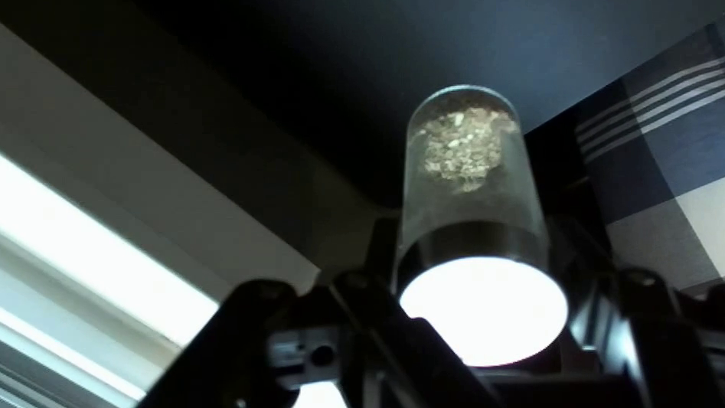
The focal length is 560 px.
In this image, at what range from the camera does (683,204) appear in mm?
482

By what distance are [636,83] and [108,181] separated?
0.46 metres

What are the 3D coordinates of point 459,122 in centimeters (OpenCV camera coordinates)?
(3.1, -2.6, 17.9)

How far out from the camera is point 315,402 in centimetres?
33.5

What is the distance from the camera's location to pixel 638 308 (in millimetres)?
112

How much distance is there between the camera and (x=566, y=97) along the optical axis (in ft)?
1.28

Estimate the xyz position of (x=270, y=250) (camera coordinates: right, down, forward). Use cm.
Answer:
(-5.8, 2.9, 35.4)

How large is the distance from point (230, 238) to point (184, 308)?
0.05 metres

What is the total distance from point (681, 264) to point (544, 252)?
40.8 cm

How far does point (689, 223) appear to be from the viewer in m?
0.48

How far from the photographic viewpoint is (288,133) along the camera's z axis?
0.45 metres

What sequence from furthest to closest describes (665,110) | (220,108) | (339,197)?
(665,110) > (339,197) > (220,108)

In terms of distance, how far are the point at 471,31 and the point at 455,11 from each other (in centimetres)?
1.7

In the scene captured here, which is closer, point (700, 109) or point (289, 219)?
point (289, 219)

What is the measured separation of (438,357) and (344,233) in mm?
356

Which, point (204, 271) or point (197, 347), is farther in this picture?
point (204, 271)

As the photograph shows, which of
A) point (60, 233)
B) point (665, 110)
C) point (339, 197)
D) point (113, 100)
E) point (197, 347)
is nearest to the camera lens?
point (197, 347)

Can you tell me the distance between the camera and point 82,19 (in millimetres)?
360

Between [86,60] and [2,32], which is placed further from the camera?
[86,60]

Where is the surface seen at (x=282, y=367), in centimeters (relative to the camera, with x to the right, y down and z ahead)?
(-1.6, 3.4, 11.6)

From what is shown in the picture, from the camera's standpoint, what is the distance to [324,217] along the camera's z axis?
0.44 metres

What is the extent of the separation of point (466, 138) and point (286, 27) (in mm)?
260

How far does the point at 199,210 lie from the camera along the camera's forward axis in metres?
0.33
